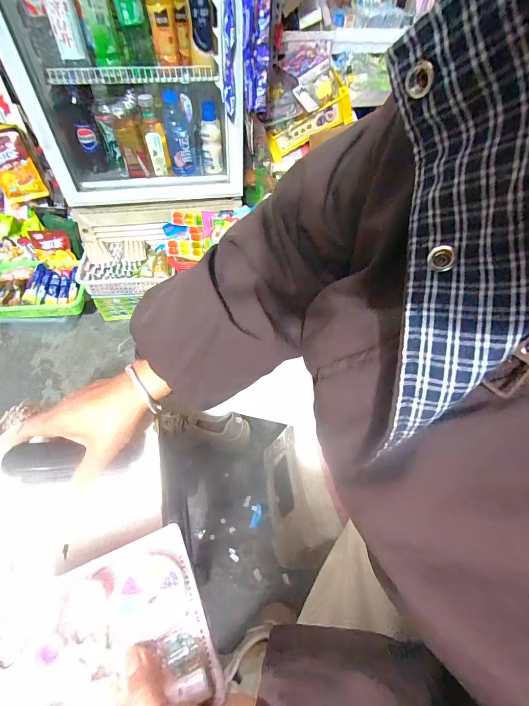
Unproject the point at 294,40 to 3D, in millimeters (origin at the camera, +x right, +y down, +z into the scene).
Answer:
(95, -1012, 991)

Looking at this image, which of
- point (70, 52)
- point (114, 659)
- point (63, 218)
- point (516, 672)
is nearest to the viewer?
point (516, 672)

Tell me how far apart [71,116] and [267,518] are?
113.0 centimetres

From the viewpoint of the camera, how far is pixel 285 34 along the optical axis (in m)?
0.96

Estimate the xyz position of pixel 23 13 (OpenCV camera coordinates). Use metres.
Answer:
(-0.513, -0.720, 0.625)

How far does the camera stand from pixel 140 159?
85.8 centimetres

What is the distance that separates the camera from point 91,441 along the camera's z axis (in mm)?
296

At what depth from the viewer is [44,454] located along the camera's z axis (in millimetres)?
308

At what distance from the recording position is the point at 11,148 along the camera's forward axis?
792 mm

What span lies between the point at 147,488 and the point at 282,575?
482mm

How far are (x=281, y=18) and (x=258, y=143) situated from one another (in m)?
0.45

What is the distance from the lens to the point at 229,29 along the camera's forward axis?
0.61m

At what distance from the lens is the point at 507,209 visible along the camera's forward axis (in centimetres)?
11.3

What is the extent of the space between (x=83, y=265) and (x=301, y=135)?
2.611 feet

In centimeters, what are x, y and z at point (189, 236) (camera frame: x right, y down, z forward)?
(-22.4, -34.4, 90.5)

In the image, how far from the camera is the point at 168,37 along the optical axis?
0.71 metres

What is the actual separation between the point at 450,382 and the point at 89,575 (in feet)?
1.00

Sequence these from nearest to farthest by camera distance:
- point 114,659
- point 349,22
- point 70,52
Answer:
point 114,659, point 70,52, point 349,22

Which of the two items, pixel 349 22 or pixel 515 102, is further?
pixel 349 22

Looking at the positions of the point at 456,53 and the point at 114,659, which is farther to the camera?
the point at 114,659

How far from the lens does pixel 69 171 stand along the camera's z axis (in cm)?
81.9

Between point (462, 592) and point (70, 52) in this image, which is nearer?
point (462, 592)

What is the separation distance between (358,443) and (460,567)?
0.228 feet
